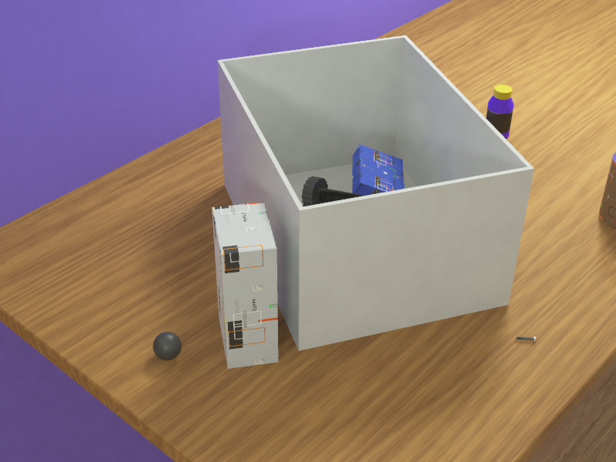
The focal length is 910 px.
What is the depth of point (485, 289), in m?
1.203
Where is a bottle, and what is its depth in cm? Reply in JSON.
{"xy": [500, 109], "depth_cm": 154.7}
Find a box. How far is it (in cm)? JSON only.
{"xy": [246, 283], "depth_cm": 105.7}
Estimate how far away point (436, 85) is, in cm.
131.8
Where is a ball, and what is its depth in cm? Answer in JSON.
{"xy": [167, 346], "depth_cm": 112.2}
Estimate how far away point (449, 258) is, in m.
1.149
